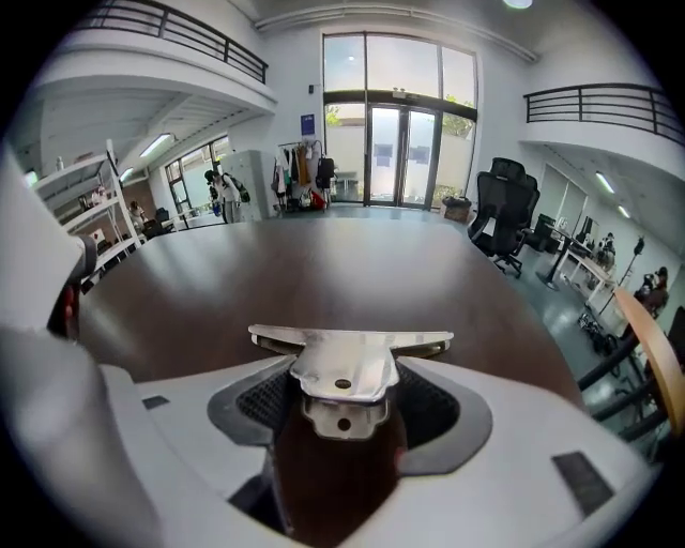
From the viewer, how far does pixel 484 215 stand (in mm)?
1179

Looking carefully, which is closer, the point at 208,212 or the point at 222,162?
the point at 222,162

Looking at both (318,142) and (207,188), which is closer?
(318,142)

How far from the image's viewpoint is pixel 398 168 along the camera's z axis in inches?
127.12

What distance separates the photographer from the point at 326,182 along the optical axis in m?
3.079

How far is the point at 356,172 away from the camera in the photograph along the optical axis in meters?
3.375

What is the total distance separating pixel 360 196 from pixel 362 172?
0.562m

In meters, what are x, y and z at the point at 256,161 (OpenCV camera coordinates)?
(-2.003, -2.596, 2.846)

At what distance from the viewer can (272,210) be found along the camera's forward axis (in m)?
3.692

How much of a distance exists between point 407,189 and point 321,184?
6.696ft

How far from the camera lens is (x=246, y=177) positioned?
286.4 cm

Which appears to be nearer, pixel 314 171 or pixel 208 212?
pixel 314 171

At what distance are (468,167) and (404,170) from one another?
63.98 inches

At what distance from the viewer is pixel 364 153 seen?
310.0cm

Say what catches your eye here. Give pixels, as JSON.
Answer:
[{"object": "shiny metal clip", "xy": [350, 349]}]

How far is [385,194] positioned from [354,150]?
1257mm

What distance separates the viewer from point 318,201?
3384mm

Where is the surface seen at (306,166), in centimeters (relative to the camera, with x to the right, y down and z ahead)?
(-81.0, -224.8, 282.4)
